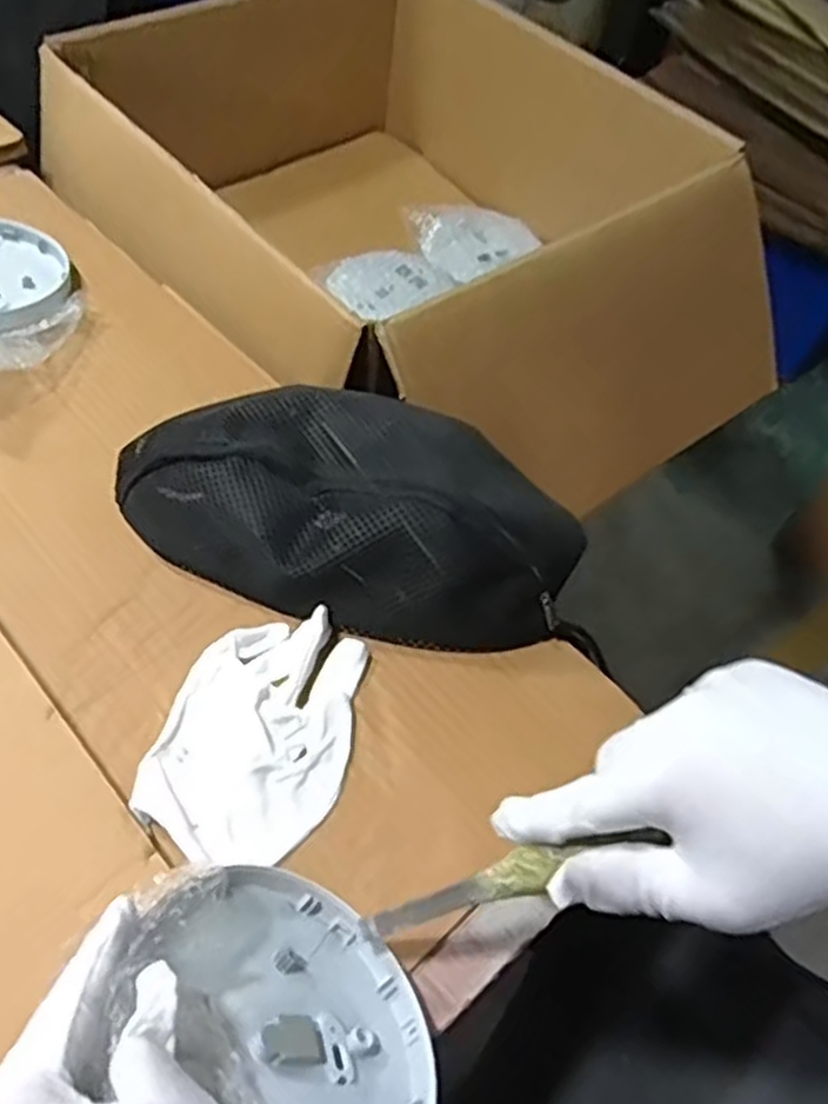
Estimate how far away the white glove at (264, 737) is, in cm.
43.8
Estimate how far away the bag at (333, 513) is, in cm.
50.0
